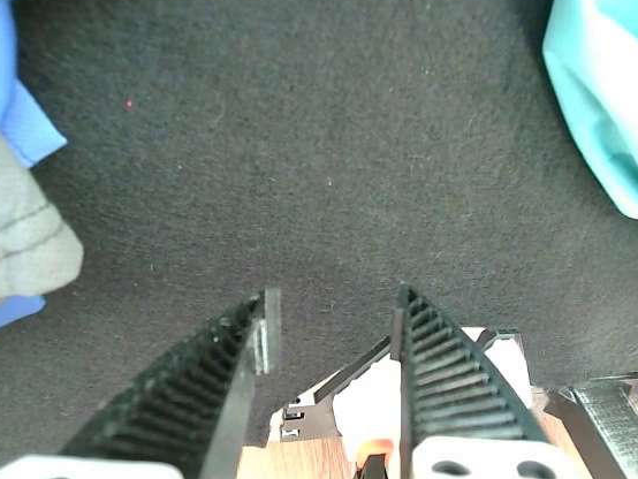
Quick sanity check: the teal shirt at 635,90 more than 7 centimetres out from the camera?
Yes.
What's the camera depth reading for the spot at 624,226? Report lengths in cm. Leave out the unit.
22.6
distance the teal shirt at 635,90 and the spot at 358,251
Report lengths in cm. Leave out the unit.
10.5
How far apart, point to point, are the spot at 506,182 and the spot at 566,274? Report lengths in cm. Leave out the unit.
7.2
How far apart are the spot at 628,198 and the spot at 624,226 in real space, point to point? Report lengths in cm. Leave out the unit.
3.1
